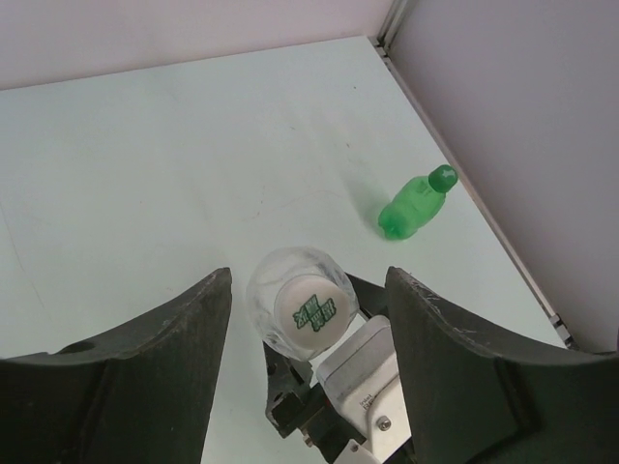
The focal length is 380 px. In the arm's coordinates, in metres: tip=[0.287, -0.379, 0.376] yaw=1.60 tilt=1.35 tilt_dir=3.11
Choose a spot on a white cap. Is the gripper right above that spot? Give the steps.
White cap: pixel (312, 306)
Where the gripper would land: (304, 284)
Error right in the image ≈ 0.004 m
Error up in the image ≈ -0.009 m
Image right, in the arm's axes = (cos(yaw), sin(yaw)) = (cos(1.60), sin(1.60)) = (-0.029, 1.000)
Image up, in the arm's axes = (-sin(yaw), cos(yaw)) = (-1.000, -0.029)
Move = error right * image right + error up * image up = 0.004 * (-0.029, 1.000) + (-0.009) * (-1.000, -0.029) = (0.009, 0.004) m
Target = tip + move = (0.287, -0.379) + (0.009, 0.004) = (0.296, -0.375) m
Length of the move = sqrt(0.009^2 + 0.004^2) = 0.010 m
Lined up (within 0.02 m)? 0.010 < 0.02, so yes
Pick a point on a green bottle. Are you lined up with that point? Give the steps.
Green bottle: pixel (420, 198)
Where the gripper would land: (304, 284)
Error right in the image ≈ 0.211 m
Error up in the image ≈ 0.213 m
Image right, in the arm's axes = (cos(yaw), sin(yaw)) = (cos(1.60), sin(1.60)) = (-0.029, 1.000)
Image up, in the arm's axes = (-sin(yaw), cos(yaw)) = (-1.000, -0.029)
Move = error right * image right + error up * image up = 0.211 * (-0.029, 1.000) + 0.213 * (-1.000, -0.029) = (-0.219, 0.205) m
Target = tip + move = (0.287, -0.379) + (-0.219, 0.205) = (0.068, -0.174) m
Length of the move = sqrt((-0.219)^2 + 0.205^2) = 0.300 m
Lined up (within 0.02 m)? 0.300 >= 0.02, so no
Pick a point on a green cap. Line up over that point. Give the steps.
Green cap: pixel (443, 178)
Where the gripper would land: (304, 284)
Error right in the image ≈ 0.215 m
Error up in the image ≈ 0.212 m
Image right, in the arm's axes = (cos(yaw), sin(yaw)) = (cos(1.60), sin(1.60)) = (-0.029, 1.000)
Image up, in the arm's axes = (-sin(yaw), cos(yaw)) = (-1.000, -0.029)
Move = error right * image right + error up * image up = 0.215 * (-0.029, 1.000) + 0.212 * (-1.000, -0.029) = (-0.218, 0.209) m
Target = tip + move = (0.287, -0.379) + (-0.218, 0.209) = (0.069, -0.170) m
Length of the move = sqrt((-0.218)^2 + 0.209^2) = 0.302 m
Lined up before the move (within 0.02 m)? 0.302 >= 0.02, so no
